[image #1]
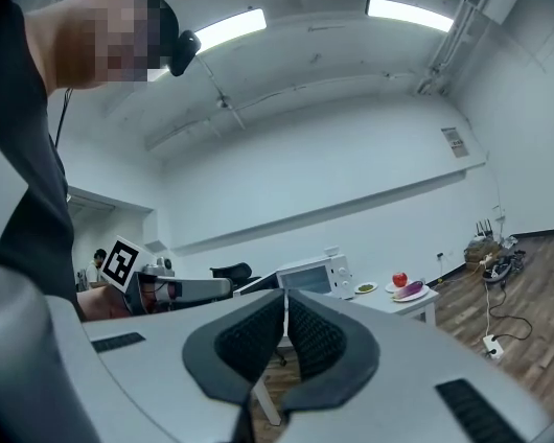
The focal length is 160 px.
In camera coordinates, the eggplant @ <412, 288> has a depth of 0.55m.
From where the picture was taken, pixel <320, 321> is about 0.07m away.
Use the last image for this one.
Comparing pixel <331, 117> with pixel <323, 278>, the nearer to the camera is pixel <323, 278>.
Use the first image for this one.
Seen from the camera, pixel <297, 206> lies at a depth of 1.95m.
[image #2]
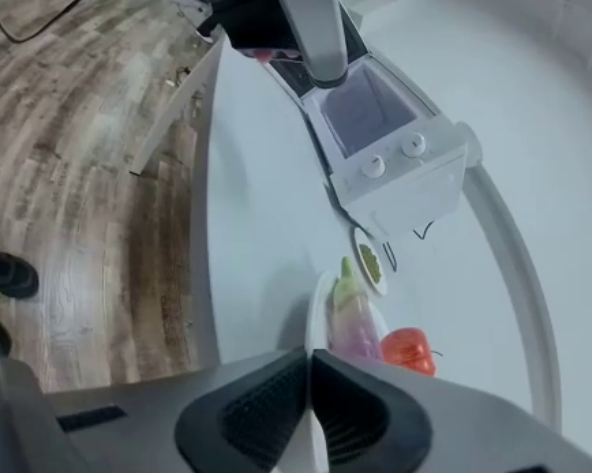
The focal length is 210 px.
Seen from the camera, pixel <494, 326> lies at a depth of 0.87m.
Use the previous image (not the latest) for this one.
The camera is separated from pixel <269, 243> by 2.10m.
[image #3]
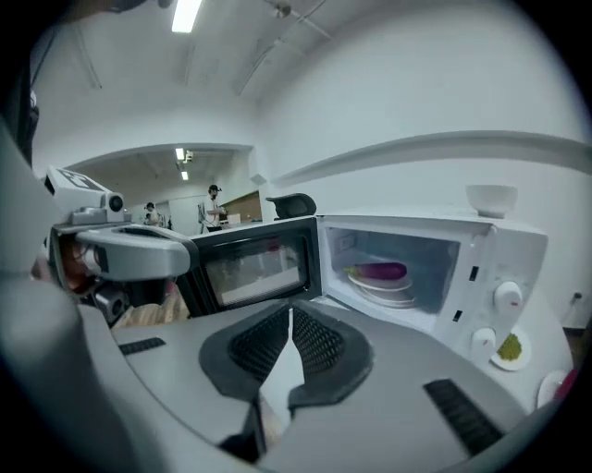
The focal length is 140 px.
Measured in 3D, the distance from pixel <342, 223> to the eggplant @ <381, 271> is 0.18m.
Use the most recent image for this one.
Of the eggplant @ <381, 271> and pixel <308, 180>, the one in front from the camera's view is the eggplant @ <381, 271>.
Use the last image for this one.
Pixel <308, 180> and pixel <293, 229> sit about 1.66m from each other.
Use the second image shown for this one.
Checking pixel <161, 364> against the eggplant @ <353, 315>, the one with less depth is the eggplant @ <353, 315>.
